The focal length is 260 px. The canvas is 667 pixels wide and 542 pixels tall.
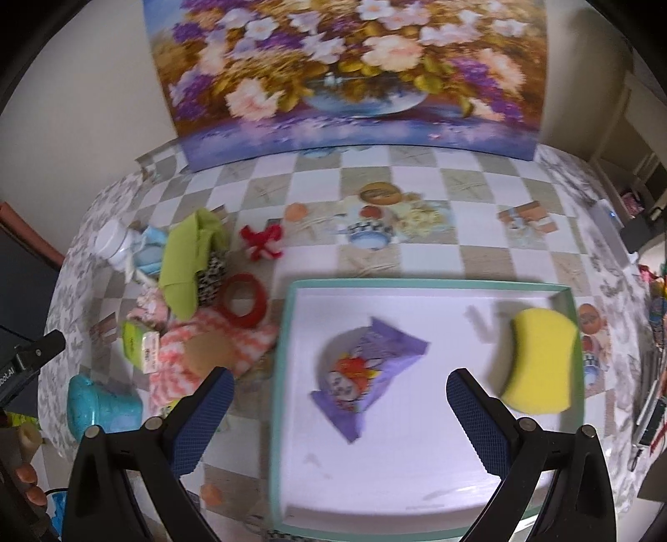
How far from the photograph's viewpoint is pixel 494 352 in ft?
0.667

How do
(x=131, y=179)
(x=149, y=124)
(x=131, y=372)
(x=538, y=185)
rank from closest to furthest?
(x=131, y=372)
(x=538, y=185)
(x=149, y=124)
(x=131, y=179)

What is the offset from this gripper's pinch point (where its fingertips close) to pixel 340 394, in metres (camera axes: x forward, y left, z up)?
(0.051, -0.001, -0.038)

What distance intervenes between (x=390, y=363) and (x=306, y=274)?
130mm

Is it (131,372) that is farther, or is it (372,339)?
(131,372)

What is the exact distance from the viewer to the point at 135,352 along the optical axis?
208 mm

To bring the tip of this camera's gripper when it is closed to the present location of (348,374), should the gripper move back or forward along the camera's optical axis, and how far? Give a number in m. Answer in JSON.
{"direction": "forward", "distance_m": 0.054}

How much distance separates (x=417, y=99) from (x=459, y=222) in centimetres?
18.2

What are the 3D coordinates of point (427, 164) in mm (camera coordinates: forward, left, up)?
(298, -120, 174)

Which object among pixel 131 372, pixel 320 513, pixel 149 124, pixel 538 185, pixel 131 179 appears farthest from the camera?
pixel 131 179

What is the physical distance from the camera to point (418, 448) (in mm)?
183

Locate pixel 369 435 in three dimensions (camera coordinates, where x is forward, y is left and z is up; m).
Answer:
(0.194, -0.026, -0.120)

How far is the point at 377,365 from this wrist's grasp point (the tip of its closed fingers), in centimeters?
5.6

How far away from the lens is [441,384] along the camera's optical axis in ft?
0.660

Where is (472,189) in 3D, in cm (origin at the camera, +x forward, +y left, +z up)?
(27.5, -17.2, 13.4)

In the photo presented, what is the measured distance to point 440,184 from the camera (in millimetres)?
282

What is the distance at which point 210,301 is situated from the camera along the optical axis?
252mm

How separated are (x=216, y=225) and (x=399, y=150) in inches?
10.35

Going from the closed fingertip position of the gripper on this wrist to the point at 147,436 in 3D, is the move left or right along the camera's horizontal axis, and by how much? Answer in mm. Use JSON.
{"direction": "left", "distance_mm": 60}

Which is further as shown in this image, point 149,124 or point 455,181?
point 149,124

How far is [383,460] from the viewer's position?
18.3 centimetres

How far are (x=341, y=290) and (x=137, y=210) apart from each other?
0.441 meters

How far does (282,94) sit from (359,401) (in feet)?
1.227

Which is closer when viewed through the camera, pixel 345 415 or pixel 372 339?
pixel 345 415

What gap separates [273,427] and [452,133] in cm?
41.5

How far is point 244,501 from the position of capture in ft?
0.586

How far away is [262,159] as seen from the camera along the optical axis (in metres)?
0.345
